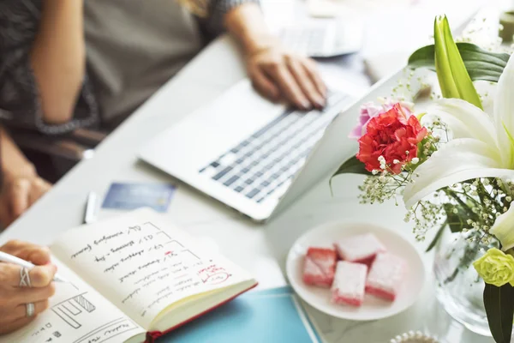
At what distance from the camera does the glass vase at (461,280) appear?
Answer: ~34.5 inches.
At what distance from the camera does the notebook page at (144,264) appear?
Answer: ~36.2 inches.
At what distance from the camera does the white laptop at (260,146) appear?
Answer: ~44.0 inches.
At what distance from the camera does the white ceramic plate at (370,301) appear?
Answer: ~35.8 inches.
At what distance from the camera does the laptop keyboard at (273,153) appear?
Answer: ~43.5 inches.
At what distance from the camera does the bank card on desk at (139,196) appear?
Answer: ~41.6 inches.
